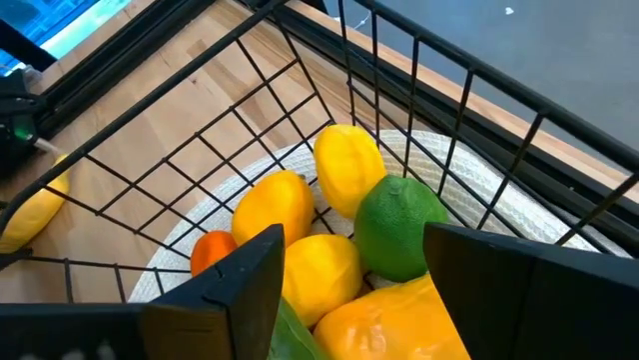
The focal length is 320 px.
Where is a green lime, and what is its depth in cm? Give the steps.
Position in the image: (400, 205)
Edge pixels: (377, 274), (416, 181)
Size in pixels = √((416 - 377)² + (274 - 181)²) = 101 px
Actual size ≈ 5.6 cm
Distance from the camera = focal length · actual size / size in pixels = 320 · 5.6 / 101 = 17.7 cm
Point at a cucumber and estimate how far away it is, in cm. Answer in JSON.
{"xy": [294, 345], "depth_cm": 14.1}
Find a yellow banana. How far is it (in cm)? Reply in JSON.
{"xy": [36, 211], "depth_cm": 32.9}
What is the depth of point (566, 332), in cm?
5.2
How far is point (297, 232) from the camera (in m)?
0.216
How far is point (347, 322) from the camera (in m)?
0.155
